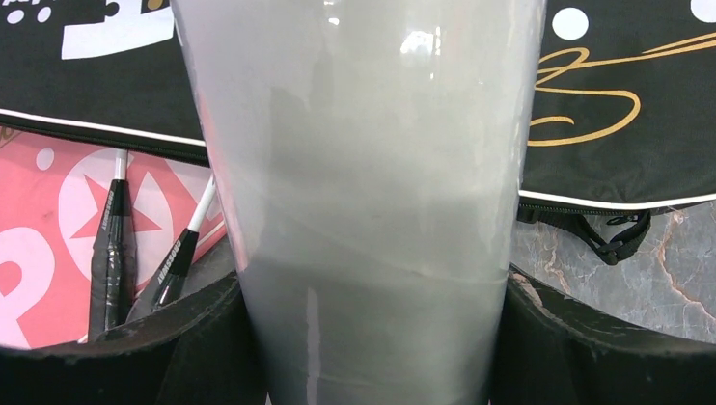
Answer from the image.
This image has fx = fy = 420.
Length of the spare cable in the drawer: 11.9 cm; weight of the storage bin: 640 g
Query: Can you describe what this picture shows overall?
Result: A large, glossy, pale grey object fills the middle of the view, between dark gripper parts at the bottom edge. Behind it are black fabric with a white trim and white and gold markings, a pink patterned surface with white shapes, and two slim black-and-white sticks. A grey marbled surface with brownish veins shows at the lower right.
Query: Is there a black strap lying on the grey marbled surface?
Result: Yes, a black strap is lying there on the right side.
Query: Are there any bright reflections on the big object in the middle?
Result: Yes, there are small bright white highlights near its top.
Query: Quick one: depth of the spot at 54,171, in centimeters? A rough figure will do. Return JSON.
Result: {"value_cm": 33}
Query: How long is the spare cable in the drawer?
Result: The spare cable in the drawer is 11.9 cm long.
